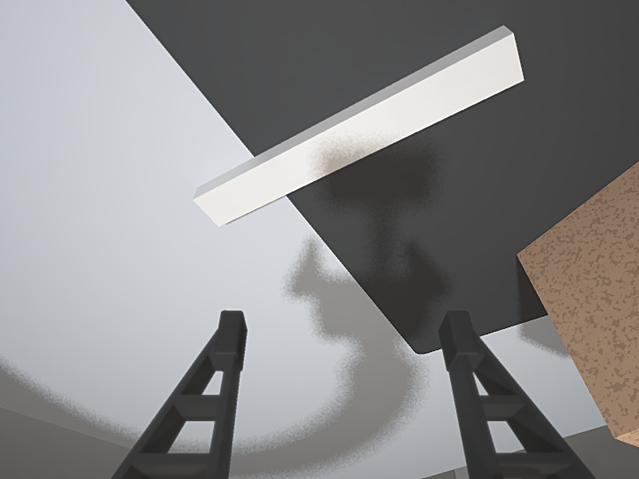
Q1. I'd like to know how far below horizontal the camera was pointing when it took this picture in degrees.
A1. 48

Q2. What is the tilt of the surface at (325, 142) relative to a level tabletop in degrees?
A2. 0

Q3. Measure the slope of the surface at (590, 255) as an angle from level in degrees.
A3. 90

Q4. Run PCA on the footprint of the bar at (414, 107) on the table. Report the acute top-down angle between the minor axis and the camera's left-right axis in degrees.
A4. 62

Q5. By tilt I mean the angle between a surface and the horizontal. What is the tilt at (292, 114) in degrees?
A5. 0

